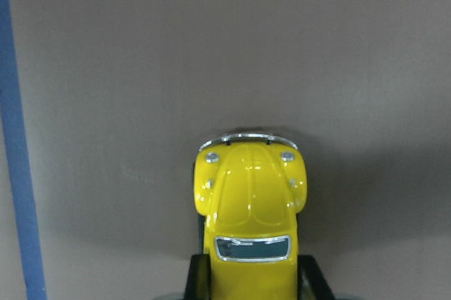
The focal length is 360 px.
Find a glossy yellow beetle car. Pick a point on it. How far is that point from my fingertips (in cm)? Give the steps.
Where the fingertips would meet: pixel (251, 277), depth ≈ 16.0 cm
Glossy yellow beetle car: pixel (250, 180), depth ≈ 14.3 cm
Ahead = object depth − fingertip depth = 14.3 − 16.0 = -1.7 cm
Right of the fingertips ≈ -0.2 cm
Down from the fingertips ≈ -4.4 cm
Straight-line distance = √(ahead² + right² + down²) = √((-1.7)² + (-0.2)² + (-4.4)²) = 4.7 cm
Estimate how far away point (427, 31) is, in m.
0.159
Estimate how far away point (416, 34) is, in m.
0.159
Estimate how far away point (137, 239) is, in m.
0.172
